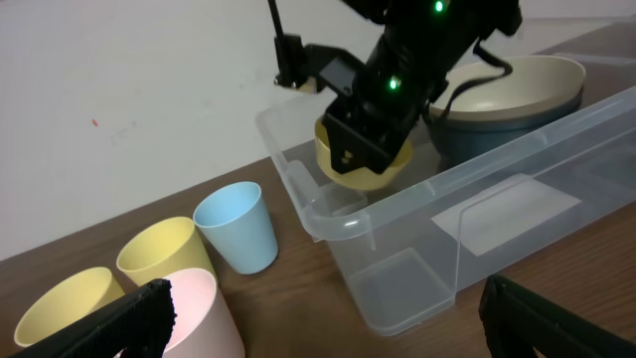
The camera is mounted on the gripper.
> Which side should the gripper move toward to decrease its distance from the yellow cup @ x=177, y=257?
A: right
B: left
B
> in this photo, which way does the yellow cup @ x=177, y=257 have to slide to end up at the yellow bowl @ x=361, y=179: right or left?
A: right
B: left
A
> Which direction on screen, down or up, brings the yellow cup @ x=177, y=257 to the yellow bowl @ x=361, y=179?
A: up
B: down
A
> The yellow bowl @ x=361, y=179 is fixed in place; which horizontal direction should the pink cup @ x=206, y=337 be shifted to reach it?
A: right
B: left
A
